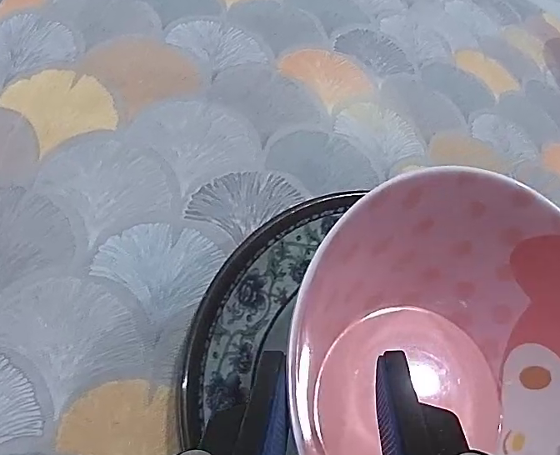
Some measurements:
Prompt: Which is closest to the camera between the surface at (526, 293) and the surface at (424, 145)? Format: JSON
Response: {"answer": "surface at (526, 293)"}

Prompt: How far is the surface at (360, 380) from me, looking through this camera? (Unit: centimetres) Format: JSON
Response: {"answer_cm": 17.1}

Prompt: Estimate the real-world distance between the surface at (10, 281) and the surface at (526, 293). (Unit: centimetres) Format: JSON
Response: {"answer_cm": 19.5}

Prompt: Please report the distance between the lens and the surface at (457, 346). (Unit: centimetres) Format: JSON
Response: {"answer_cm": 18.9}

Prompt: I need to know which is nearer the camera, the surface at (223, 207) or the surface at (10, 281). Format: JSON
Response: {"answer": "surface at (10, 281)"}

